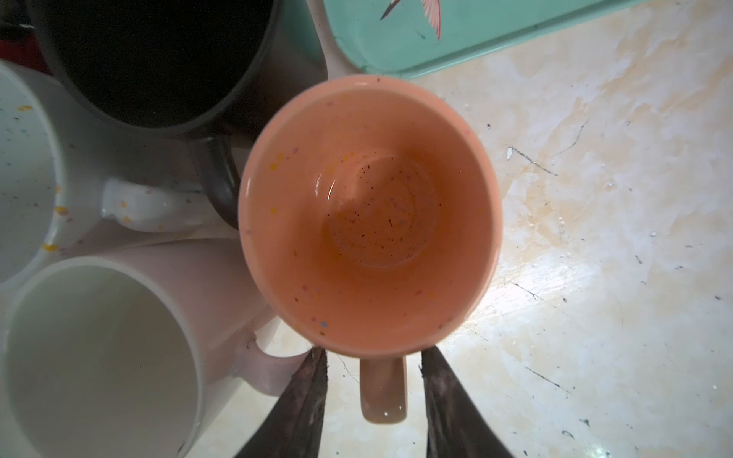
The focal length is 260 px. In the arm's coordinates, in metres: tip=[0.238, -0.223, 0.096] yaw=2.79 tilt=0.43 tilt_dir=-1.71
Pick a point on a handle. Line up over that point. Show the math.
Handle: pixel (383, 374)
Where the gripper would land: (370, 364)
Gap right in the image ≈ 0.005 m
Gap up in the image ≈ -0.004 m
Image right, in the arm's axes = (cos(yaw), sin(yaw)) = (cos(2.79), sin(2.79)) = (-0.939, 0.344)
Image up, in the arm's axes = (-sin(yaw), cos(yaw)) = (-0.344, -0.939)
Move = gap right * image right + gap up * image up = 0.005 * (-0.939, 0.344) + (-0.004) * (-0.344, -0.939) = (-0.003, 0.005) m
Target = tip + move = (0.238, -0.223) + (-0.003, 0.005) = (0.235, -0.218) m
Distance to move = sqrt((-0.003)^2 + 0.005^2) = 0.006 m
Lined up already (within 0.02 m)? 0.006 < 0.02, so yes
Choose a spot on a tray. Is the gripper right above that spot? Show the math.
Tray: pixel (385, 35)
Where the gripper would land: (370, 364)
Gap right in the image ≈ 0.002 m
Gap up in the image ≈ 0.160 m
Image right, in the arm's axes = (cos(yaw), sin(yaw)) = (cos(2.79), sin(2.79)) = (-0.939, 0.344)
Image up, in the arm's axes = (-sin(yaw), cos(yaw)) = (-0.344, -0.939)
Move = gap right * image right + gap up * image up = 0.002 * (-0.939, 0.344) + 0.160 * (-0.344, -0.939) = (-0.057, -0.150) m
Target = tip + move = (0.238, -0.223) + (-0.057, -0.150) = (0.181, -0.373) m
Distance to move = sqrt((-0.057)^2 + (-0.150)^2) = 0.160 m
Lined up (within 0.02 m)? 0.160 >= 0.02, so no
